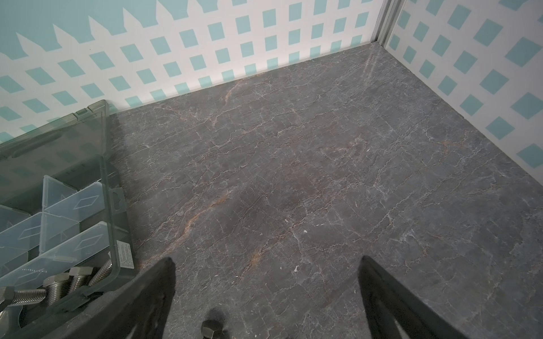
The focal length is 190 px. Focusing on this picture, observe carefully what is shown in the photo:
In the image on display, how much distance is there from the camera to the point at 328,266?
24.7 cm

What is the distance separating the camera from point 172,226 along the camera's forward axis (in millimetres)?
291

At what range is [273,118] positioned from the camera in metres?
0.387

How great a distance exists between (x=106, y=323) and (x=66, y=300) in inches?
9.32

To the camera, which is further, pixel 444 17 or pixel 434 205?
pixel 444 17

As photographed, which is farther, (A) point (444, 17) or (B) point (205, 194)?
(A) point (444, 17)

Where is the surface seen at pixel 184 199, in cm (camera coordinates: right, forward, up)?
(-13.5, 31.2, -5.7)

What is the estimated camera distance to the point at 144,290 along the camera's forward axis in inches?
2.95

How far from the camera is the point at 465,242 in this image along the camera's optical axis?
0.247m

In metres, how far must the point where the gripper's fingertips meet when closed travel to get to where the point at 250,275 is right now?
0.180

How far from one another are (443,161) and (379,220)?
154mm

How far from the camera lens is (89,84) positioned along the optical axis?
16.37 inches

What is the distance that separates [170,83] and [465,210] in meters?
0.604

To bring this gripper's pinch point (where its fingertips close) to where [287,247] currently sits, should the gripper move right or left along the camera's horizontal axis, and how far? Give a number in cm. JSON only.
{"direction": "right", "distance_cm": 3.0}

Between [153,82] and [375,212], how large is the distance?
52.4 centimetres

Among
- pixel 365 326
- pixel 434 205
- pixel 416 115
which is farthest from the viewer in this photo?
pixel 416 115

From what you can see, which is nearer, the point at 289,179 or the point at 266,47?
the point at 289,179

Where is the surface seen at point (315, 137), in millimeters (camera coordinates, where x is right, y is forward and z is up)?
(90, 354, 43)

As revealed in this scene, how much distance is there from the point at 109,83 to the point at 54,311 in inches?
15.94

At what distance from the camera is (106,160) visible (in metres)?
0.317

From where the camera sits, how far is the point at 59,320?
22.3 centimetres

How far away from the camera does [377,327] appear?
0.271ft

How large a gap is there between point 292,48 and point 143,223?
0.485m

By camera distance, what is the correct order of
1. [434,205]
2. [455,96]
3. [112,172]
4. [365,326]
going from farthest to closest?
[455,96], [112,172], [434,205], [365,326]

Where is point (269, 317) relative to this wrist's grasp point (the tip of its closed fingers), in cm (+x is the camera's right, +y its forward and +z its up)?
(0.4, 13.1, -12.3)

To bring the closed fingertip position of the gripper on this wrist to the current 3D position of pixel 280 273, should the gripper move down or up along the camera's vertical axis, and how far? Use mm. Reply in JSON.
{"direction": "down", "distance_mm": 85}

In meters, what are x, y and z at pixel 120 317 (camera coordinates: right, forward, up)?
(-0.049, 0.064, -0.049)
